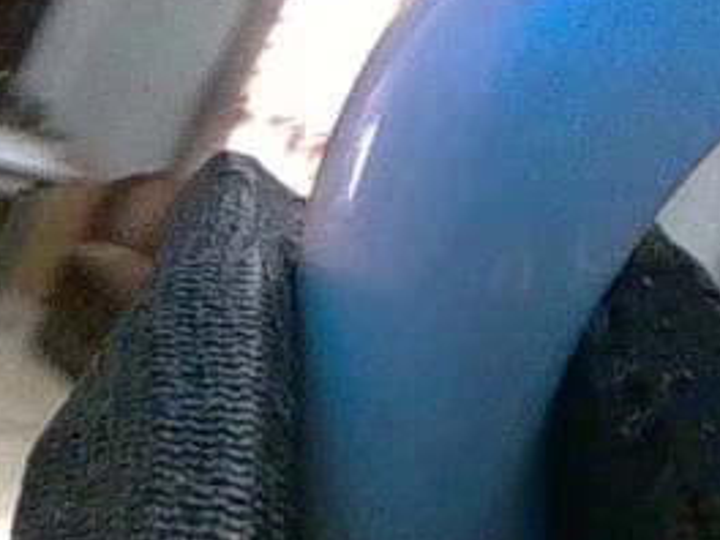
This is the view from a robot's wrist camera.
In this picture, how far from the camera is the surface at column 385, row 383?
(A) 7 centimetres
(B) 16 centimetres
Answer:
(A) 7 centimetres
Depth to the surface at column 533, row 443, please.
(A) 8 centimetres
(B) 4 centimetres
(C) 2 centimetres
(D) 15 centimetres
Answer:
(A) 8 centimetres
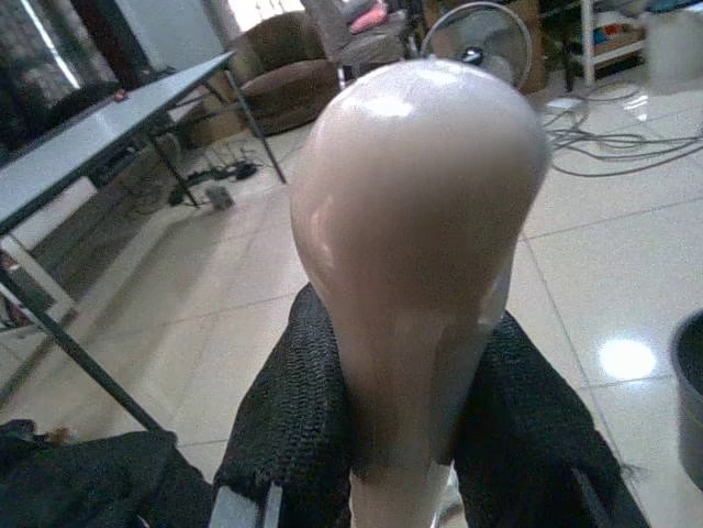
In this picture, how far from the camera is the surface at column 550, row 288?
(A) 545 centimetres
(B) 106 centimetres
(C) 183 centimetres
(D) 316 centimetres
Answer:
(B) 106 centimetres
Depth to the surface at column 678, row 499, please.
(A) 25 centimetres
(B) 67 centimetres
(C) 41 centimetres
(D) 16 centimetres
Answer:
(B) 67 centimetres
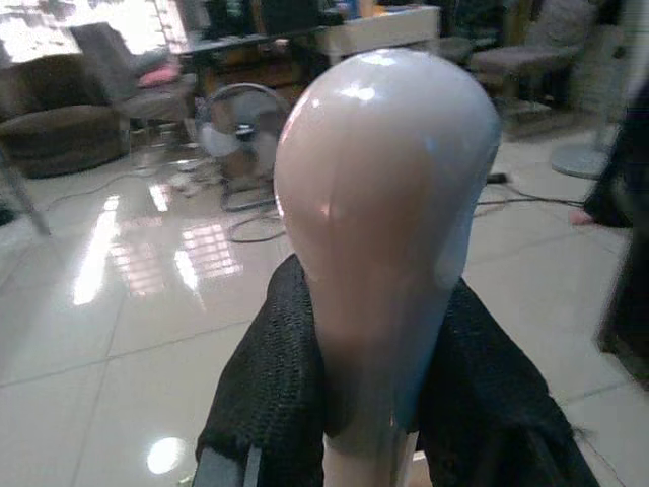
In this picture, how far from the camera is the surface at column 631, row 275?
(A) 169 centimetres
(B) 43 centimetres
(C) 85 centimetres
Answer:
(C) 85 centimetres
Depth to the surface at column 332, row 437, please.
(A) 13 centimetres
(B) 21 centimetres
(C) 8 centimetres
(D) 35 centimetres
Answer:
(C) 8 centimetres
